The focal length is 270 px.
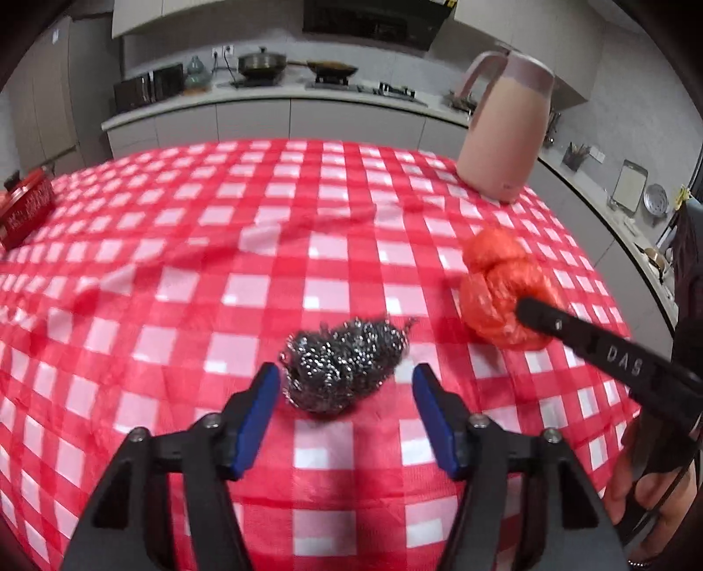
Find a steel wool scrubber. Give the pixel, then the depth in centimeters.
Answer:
[338, 365], 12.3 centimeters

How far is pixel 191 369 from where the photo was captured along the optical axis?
6.08 inches

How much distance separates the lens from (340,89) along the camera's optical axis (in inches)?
46.14

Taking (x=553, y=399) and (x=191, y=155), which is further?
(x=191, y=155)

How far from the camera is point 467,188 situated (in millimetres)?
379

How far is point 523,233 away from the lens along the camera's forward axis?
0.32 metres

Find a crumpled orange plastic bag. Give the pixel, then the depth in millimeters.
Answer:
(501, 286), 159 millimeters

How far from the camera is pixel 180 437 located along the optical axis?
0.221 feet

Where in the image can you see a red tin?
[27, 207]

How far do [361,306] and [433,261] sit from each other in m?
0.10

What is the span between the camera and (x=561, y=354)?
197 millimetres

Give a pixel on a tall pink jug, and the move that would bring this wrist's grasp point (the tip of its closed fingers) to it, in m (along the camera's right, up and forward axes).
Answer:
[505, 132], offset (0.240, 0.281, 0.154)

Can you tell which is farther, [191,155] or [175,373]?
[191,155]

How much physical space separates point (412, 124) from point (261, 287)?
5.078 feet

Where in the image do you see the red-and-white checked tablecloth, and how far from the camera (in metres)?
(264,246), 0.228 metres

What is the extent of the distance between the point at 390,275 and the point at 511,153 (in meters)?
0.30

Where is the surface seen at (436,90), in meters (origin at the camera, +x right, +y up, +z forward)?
(0.706, 1.582, 1.481)

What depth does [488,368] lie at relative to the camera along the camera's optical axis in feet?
0.60

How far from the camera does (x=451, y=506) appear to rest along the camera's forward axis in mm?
118

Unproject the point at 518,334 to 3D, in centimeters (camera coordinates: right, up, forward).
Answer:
(11.6, -2.3, 15.0)

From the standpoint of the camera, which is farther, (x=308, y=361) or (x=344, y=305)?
(x=344, y=305)

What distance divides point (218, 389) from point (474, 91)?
2372 millimetres
